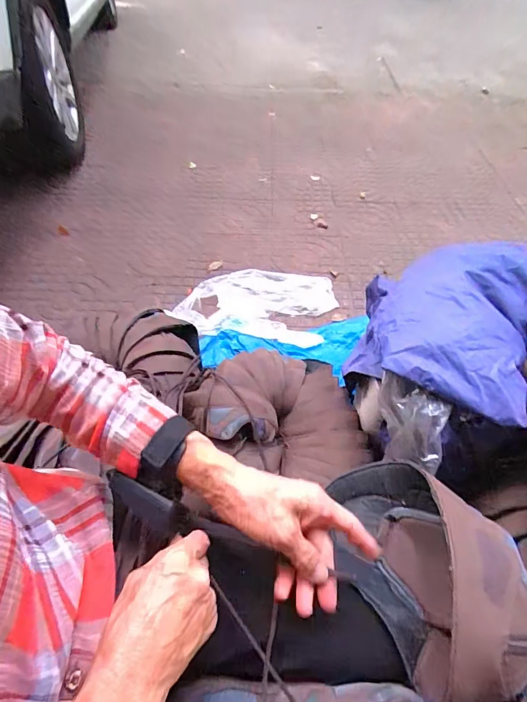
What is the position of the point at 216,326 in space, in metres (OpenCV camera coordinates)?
(-0.131, -0.069, 1.059)

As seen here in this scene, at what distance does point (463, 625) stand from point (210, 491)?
211 millimetres

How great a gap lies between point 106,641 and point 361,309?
1.03m

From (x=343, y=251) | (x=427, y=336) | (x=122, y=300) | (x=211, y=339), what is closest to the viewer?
(x=427, y=336)

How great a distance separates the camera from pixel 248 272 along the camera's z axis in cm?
118.9

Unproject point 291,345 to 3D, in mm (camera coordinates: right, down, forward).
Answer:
(77, -14, 1045)

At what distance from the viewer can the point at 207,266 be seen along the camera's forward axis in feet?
4.15

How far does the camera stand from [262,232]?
1.45m

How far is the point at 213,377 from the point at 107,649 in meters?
0.48

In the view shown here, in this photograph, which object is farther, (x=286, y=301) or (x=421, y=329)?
(x=286, y=301)

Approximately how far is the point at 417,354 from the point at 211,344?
0.59 meters

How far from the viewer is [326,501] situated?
0.32 meters

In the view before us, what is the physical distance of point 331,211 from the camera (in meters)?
1.60

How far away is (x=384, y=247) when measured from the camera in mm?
1340

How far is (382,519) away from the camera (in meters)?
0.42

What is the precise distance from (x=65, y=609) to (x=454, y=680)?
0.953 feet

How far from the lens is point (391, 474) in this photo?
422 mm

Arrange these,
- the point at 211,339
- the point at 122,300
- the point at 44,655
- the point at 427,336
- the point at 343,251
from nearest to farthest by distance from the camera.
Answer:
the point at 44,655
the point at 427,336
the point at 211,339
the point at 122,300
the point at 343,251

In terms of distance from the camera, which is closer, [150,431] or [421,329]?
[150,431]

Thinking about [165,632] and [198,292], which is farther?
[198,292]

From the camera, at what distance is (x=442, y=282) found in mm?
652

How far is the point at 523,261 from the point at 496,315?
0.530ft

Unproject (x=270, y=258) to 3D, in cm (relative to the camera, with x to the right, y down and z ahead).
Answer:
(2.3, -31.7, 130.9)
